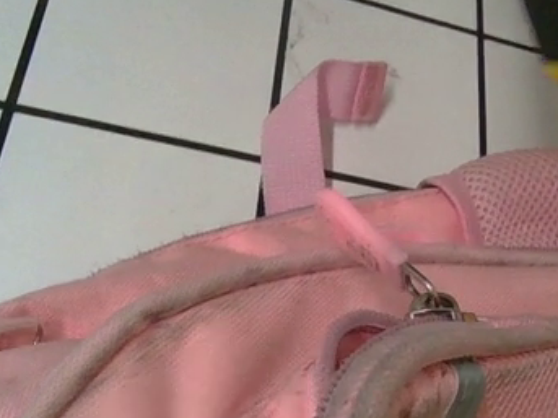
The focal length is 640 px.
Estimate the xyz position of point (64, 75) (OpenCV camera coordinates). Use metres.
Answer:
(-0.084, -0.052, 0.265)

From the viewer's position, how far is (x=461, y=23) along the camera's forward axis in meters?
0.329

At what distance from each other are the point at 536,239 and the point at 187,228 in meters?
0.127

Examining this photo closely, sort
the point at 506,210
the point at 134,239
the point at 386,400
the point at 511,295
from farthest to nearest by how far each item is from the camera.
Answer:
the point at 134,239 > the point at 506,210 > the point at 511,295 > the point at 386,400

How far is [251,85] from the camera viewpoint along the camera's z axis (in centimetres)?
28.3

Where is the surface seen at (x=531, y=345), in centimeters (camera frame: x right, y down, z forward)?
(5.3, 2.9, 13.0)

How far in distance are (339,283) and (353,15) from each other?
194mm

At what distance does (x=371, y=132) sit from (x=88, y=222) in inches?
4.96

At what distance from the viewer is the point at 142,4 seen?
288 mm

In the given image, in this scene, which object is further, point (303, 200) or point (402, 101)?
point (402, 101)

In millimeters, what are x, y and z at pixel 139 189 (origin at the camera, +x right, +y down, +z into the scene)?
(-53, -7, 251)

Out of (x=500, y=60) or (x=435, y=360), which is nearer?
(x=435, y=360)

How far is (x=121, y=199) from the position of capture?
0.815 feet

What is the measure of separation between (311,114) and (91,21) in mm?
98

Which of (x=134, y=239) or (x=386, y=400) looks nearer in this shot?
(x=386, y=400)

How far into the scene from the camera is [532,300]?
0.599 ft

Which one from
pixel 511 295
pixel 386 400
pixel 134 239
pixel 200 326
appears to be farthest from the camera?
pixel 134 239

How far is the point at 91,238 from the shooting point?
239 mm

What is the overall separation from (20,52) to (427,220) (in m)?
0.172

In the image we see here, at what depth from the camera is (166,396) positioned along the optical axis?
12.5cm

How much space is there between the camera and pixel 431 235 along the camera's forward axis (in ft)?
0.687

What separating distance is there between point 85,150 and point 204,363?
14.6 cm

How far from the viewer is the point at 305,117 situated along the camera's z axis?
28.2 centimetres
